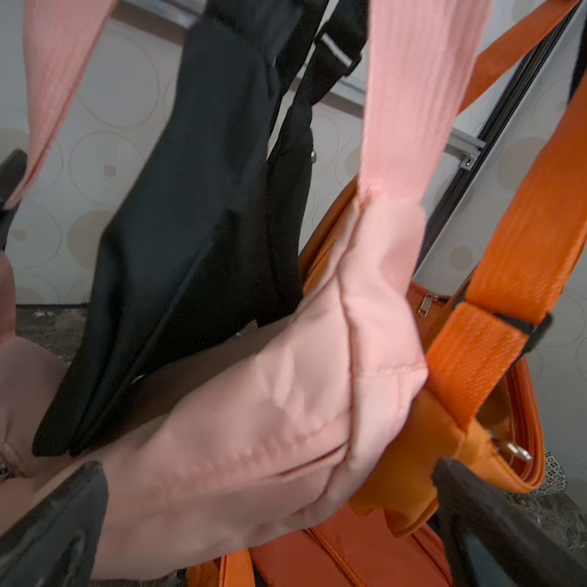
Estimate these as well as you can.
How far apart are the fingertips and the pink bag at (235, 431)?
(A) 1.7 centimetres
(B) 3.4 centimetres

(A)

